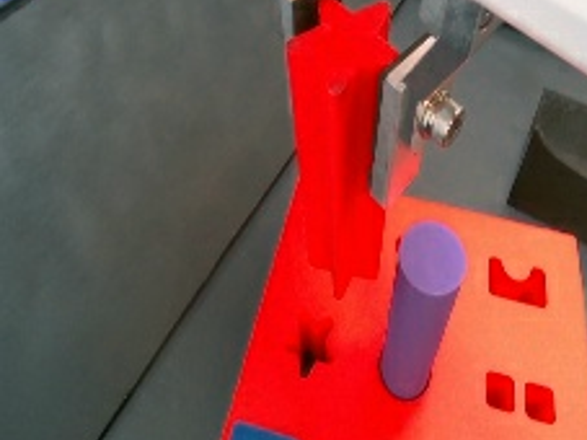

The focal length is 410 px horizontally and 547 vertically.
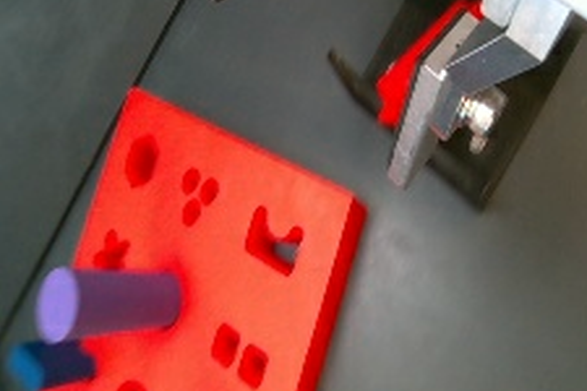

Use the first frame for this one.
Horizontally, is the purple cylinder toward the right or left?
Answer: right
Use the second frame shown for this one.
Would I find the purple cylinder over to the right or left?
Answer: left
